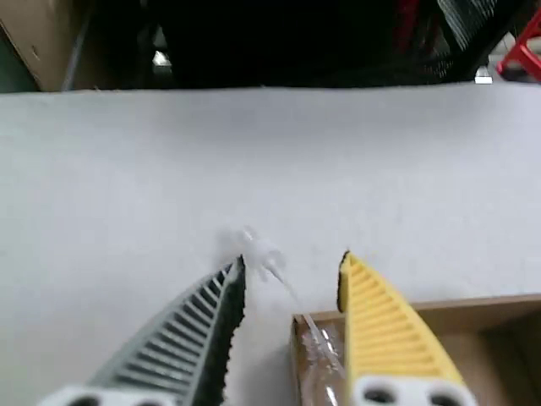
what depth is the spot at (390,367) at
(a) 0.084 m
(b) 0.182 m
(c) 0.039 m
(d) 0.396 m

(a) 0.084 m

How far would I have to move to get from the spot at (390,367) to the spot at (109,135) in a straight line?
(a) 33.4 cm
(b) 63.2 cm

(a) 33.4 cm

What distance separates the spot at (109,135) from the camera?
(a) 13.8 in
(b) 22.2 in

(a) 13.8 in

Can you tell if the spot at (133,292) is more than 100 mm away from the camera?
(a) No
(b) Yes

(b) Yes

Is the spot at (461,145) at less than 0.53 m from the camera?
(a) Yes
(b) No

(a) Yes

